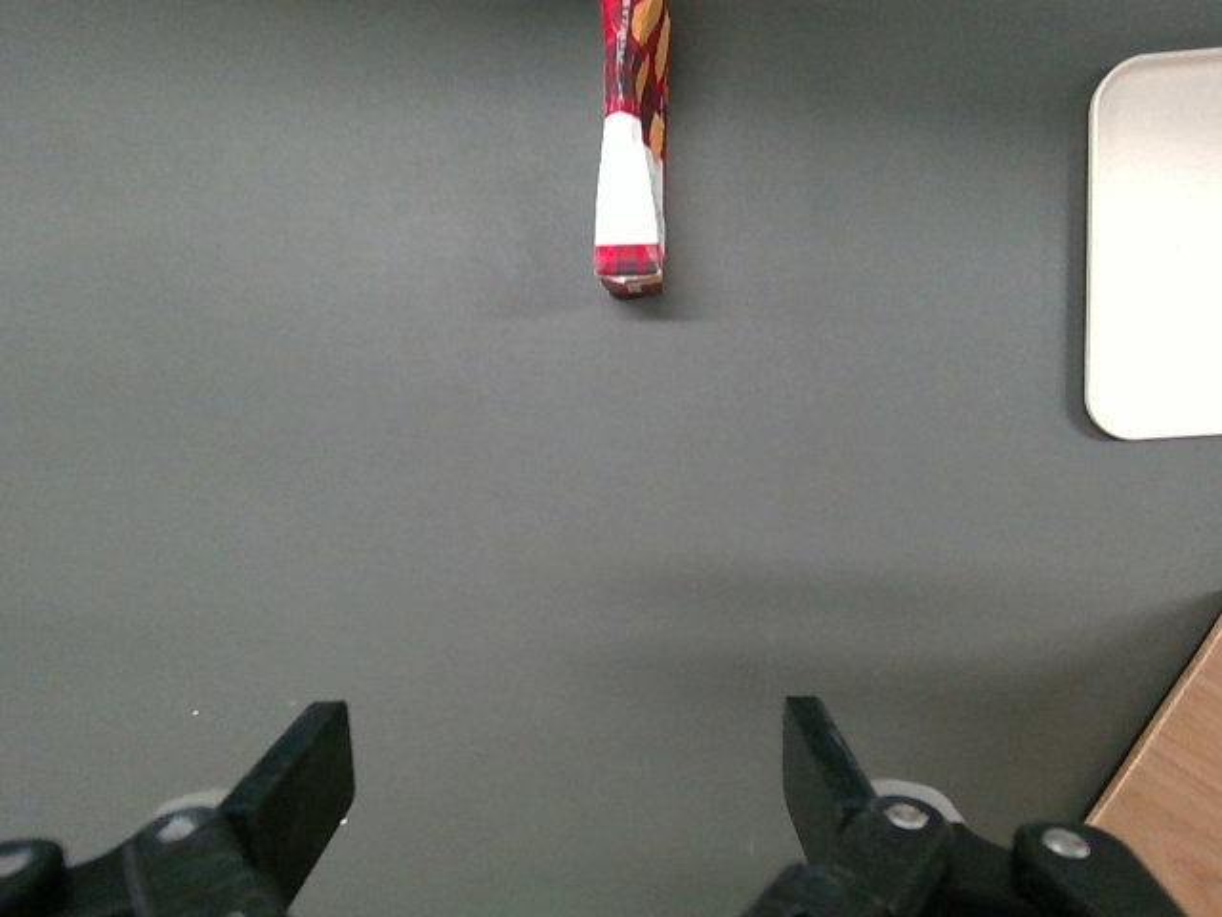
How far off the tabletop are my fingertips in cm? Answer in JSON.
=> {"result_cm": 40.4}
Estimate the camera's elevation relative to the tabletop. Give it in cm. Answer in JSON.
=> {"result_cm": 55.9}
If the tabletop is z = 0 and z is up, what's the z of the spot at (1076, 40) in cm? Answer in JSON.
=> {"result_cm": 0.0}
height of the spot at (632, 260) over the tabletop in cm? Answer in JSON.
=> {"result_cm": 10.4}
